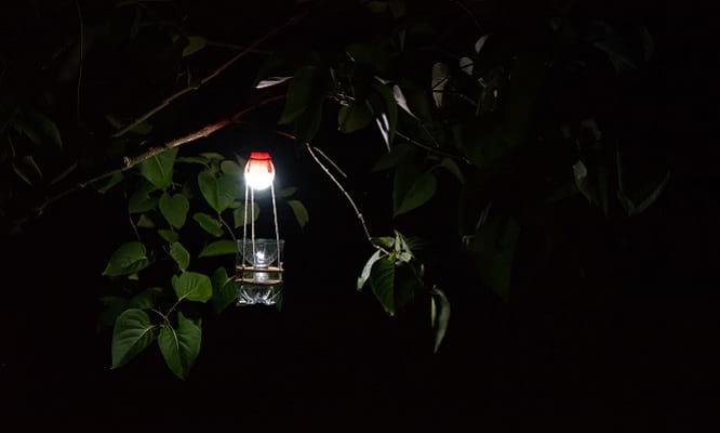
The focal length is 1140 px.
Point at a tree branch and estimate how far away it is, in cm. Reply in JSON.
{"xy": [148, 155], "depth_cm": 163.1}
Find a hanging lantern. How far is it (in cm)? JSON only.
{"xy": [258, 248], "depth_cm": 192.6}
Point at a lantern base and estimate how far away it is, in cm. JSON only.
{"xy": [258, 293], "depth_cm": 191.3}
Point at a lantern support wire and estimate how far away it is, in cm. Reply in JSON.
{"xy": [277, 230], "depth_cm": 191.2}
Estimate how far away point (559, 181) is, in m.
1.10
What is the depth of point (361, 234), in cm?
233.6
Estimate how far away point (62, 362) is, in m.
2.32
